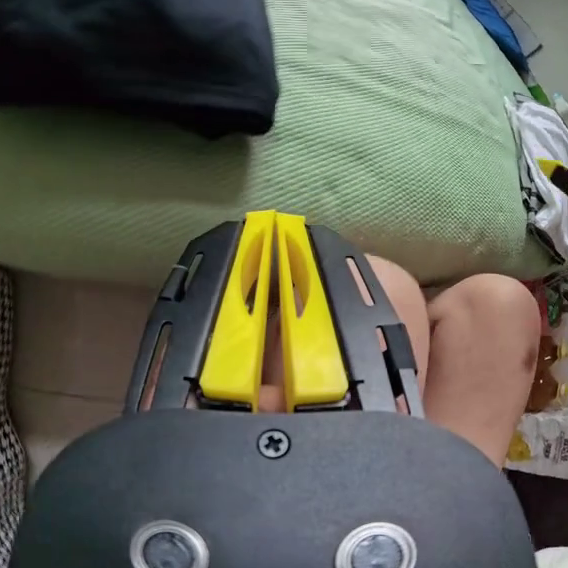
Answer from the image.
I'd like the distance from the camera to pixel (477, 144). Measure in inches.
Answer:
15.9in
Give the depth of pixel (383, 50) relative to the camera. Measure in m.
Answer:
0.355m
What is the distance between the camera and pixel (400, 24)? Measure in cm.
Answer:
40.2cm
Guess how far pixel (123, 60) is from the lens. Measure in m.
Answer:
0.145m
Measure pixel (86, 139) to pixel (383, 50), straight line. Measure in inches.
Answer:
18.9in
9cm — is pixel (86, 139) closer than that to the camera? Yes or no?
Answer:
no
